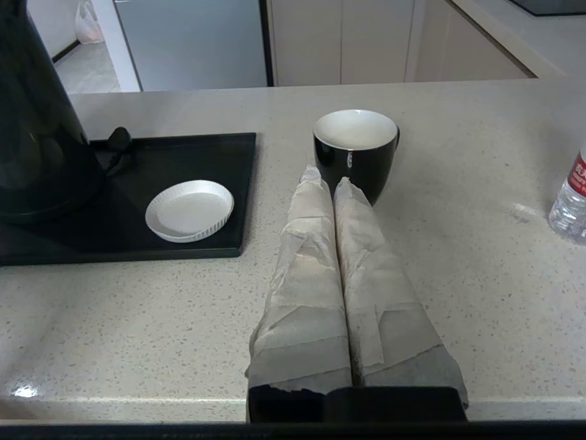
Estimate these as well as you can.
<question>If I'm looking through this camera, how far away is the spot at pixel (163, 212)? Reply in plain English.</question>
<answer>The spot at pixel (163, 212) appears at a camera distance of 18.5 inches.</answer>
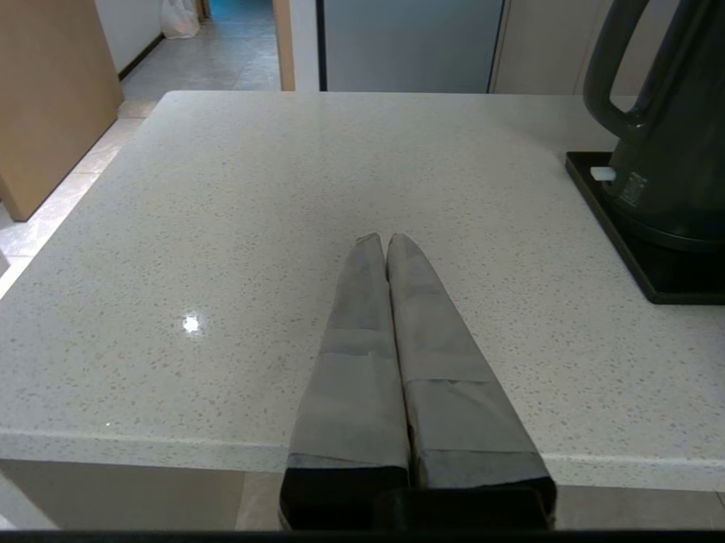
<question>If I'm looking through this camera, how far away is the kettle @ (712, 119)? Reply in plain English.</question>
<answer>The kettle @ (712, 119) appears at a camera distance of 16.3 inches.</answer>
